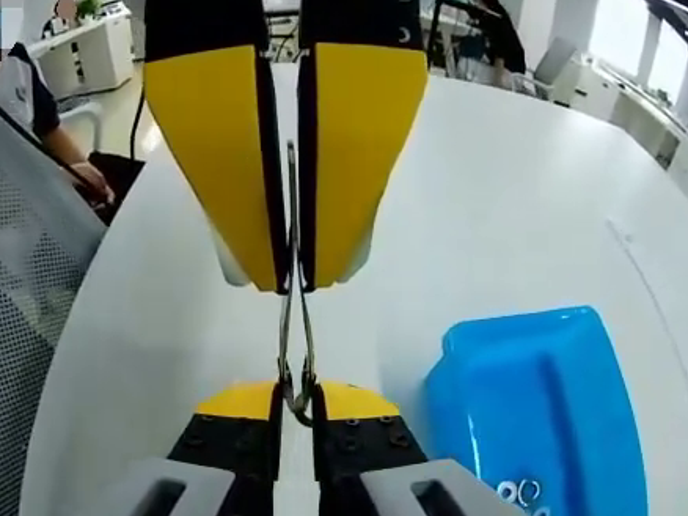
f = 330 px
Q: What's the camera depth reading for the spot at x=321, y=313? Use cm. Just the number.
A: 21.6
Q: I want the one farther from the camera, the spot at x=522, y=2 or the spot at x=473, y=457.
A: spot at x=522, y=2
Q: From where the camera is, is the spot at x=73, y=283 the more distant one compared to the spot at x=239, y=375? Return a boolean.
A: true
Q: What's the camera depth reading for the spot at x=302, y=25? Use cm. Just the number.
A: 4.8
